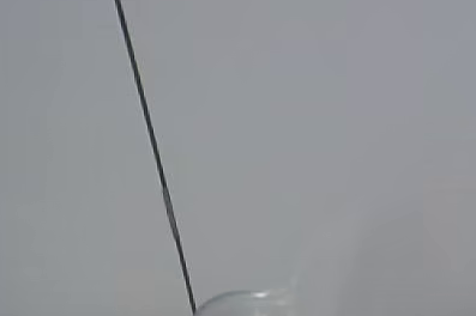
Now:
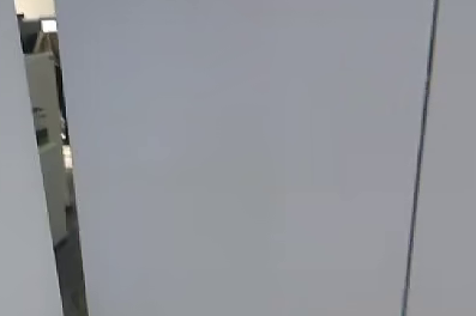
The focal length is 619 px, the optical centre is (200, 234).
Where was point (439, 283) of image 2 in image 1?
[182, 154]
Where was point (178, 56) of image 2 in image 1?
out of view
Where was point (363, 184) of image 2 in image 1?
[32, 29]
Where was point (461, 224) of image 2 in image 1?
[183, 61]
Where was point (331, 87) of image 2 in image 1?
out of view
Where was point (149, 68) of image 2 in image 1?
out of view
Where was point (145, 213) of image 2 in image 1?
out of view
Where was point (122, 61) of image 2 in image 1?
out of view
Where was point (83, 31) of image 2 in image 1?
out of view
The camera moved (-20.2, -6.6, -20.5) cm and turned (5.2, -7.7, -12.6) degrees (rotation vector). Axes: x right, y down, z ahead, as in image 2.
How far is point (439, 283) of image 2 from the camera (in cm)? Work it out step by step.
Match in image 1: (182, 154)
Lens distortion: small
With the camera's turn undone = (182, 154) rotated by (-5.2, 7.7, 12.6) degrees = (276, 217)
Disparity in x = 276 - 439 = -163 px
Pixels from centre = 276 - 200 = 76 px
Depth = (focal length · move right - pixels from centre · move ahead) / disparity = (619 · (-20.2) - 76 · (-20.5)) / (-163) = (-12503.8 - (-1558)) / (-163) = -10945.8 / (-163) = 67.2 cm
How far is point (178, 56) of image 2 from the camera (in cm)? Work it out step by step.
Match in image 1: out of view, so can't triangulate
Depth by eye ≈ 66.4 cm
